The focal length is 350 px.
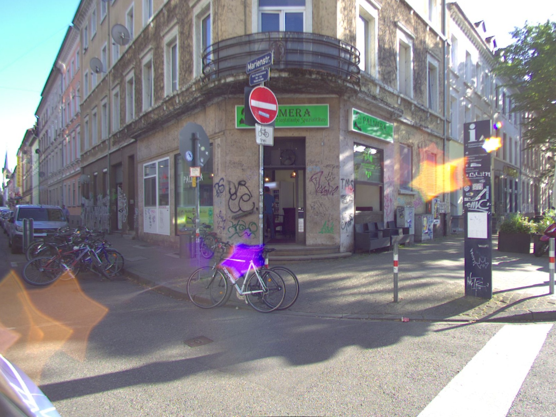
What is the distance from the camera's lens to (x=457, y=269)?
302 inches

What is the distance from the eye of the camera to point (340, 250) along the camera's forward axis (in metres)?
9.27

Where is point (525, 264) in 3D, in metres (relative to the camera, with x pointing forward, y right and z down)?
(8.40, 6.21, 1.37)

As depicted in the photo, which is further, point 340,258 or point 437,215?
point 437,215

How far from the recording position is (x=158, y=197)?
13.6m

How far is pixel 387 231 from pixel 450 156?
8283 mm

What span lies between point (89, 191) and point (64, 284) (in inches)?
760

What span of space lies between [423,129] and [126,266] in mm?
11493

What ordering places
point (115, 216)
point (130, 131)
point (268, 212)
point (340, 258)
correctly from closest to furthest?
point (340, 258), point (268, 212), point (130, 131), point (115, 216)

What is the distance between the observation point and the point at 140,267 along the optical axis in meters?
9.30

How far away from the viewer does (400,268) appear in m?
7.85

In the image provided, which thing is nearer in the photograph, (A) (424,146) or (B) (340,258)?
(B) (340,258)

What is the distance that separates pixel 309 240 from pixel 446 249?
482 cm

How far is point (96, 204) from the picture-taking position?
23.1m

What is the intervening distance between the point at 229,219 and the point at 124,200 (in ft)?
33.6

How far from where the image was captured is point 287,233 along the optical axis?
1405 cm

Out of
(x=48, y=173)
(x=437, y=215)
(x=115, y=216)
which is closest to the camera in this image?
(x=437, y=215)

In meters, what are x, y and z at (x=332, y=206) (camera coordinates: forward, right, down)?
(9.26, 1.47, -0.04)

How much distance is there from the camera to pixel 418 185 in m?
13.3

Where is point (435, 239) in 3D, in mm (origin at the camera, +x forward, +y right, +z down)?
(13890, 6453, 1219)

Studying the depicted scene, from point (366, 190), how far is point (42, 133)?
48366 mm

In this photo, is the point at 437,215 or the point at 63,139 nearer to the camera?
the point at 437,215

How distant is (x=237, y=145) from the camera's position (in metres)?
9.43
